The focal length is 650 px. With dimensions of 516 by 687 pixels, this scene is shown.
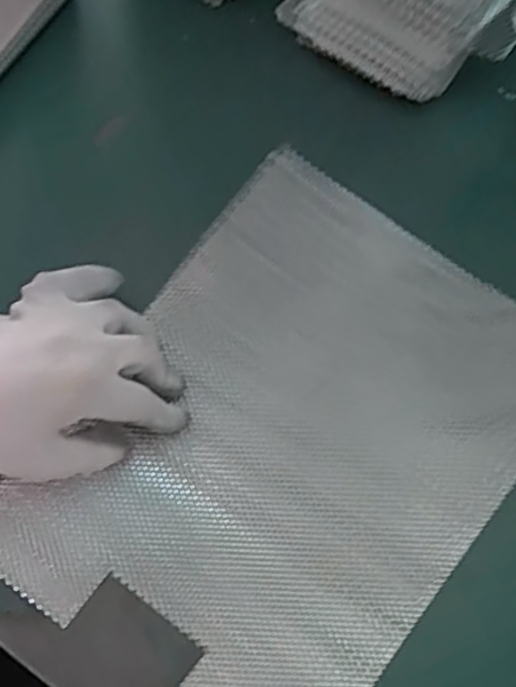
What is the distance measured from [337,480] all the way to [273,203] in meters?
0.187

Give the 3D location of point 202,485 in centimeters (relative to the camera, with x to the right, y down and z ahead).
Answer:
(-3.4, 9.0, 38.7)

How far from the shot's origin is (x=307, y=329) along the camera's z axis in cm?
41.7

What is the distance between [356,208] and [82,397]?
22.9 centimetres

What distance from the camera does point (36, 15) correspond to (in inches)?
19.59

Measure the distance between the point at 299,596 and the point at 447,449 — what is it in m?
0.128

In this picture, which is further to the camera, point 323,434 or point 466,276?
point 466,276

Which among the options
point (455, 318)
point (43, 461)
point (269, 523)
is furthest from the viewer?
point (455, 318)

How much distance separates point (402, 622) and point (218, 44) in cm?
40.4

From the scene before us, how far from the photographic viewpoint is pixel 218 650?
0.347 metres

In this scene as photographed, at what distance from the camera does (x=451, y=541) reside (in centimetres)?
37.0

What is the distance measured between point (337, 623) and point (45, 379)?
0.211 metres

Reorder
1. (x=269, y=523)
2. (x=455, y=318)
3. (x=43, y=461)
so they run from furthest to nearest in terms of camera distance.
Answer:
(x=455, y=318) → (x=269, y=523) → (x=43, y=461)

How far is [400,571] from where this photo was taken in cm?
36.5

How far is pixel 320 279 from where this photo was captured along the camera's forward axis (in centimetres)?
42.9

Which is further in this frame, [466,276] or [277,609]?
[466,276]

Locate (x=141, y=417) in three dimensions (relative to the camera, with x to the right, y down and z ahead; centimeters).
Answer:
(-6.4, 4.5, 36.2)

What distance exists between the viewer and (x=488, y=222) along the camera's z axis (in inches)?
18.02

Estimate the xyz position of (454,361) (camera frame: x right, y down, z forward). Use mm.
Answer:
(123, 15, 411)

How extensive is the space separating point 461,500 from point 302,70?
0.308m

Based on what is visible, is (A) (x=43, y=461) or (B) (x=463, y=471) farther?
(B) (x=463, y=471)

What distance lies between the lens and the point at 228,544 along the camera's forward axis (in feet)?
1.230

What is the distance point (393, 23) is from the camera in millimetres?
442
